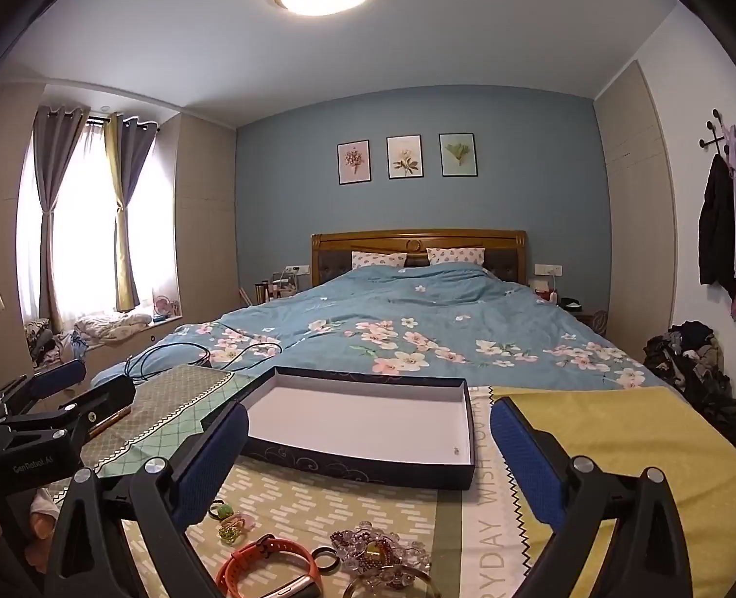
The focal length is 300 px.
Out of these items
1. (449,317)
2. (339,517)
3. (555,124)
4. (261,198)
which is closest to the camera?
(339,517)

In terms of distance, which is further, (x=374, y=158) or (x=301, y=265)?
(x=301, y=265)

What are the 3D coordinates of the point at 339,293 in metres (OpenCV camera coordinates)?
(-0.172, -0.034, 1.814)

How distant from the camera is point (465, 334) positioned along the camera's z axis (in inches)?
39.69

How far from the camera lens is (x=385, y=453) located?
0.288 m

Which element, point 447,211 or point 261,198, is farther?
point 261,198

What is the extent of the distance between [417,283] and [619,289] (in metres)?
1.759

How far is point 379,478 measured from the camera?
23.8 centimetres

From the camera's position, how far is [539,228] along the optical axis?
2.125 m

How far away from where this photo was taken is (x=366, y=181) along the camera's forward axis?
97.39 inches

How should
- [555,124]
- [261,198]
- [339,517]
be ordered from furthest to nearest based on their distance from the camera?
[261,198] → [555,124] → [339,517]

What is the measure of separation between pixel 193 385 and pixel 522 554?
52.8 centimetres

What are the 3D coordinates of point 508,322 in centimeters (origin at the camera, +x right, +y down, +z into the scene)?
(57.2, 8.7, 112.3)

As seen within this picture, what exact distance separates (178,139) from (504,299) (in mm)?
2891

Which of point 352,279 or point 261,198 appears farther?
point 261,198

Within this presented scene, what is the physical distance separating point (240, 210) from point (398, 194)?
65.57 inches

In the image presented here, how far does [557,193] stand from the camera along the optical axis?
2.027 meters

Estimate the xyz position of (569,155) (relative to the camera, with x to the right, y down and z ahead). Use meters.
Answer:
(1.716, -1.271, 1.926)

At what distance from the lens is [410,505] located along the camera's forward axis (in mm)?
209

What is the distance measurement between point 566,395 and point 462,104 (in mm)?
2620

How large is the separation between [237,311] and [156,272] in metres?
1.559

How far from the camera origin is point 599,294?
2035mm

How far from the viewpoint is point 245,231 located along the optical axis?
289.3 centimetres
